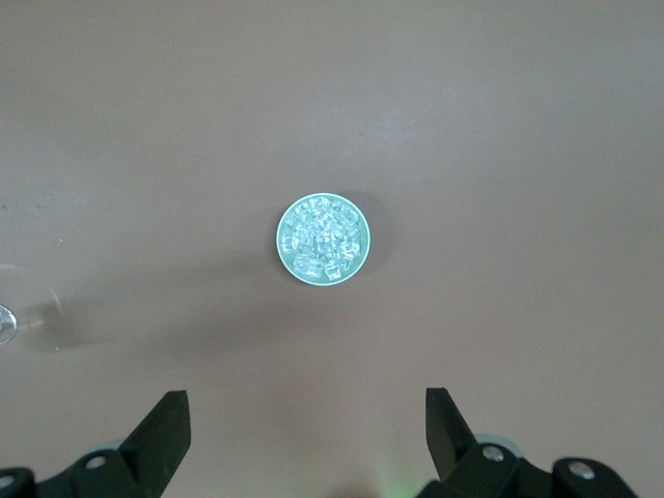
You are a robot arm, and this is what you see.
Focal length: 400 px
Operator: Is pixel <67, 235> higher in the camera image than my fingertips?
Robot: yes
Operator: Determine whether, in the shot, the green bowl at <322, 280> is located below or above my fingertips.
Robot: above
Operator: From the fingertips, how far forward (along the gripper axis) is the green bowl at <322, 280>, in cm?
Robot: 43.5
